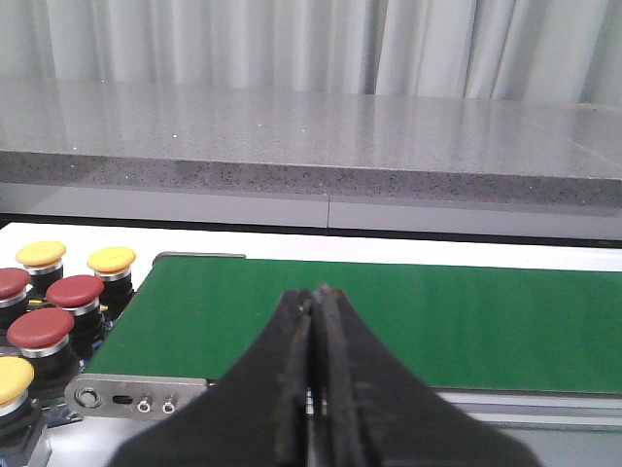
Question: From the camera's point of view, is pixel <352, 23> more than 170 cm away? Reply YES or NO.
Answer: NO

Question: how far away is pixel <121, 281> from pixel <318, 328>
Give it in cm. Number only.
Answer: 34

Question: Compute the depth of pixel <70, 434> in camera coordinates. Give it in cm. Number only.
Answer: 32

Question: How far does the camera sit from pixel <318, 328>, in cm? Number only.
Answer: 11

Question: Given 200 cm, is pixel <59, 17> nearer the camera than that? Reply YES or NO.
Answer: YES

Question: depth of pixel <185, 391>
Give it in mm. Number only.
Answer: 273

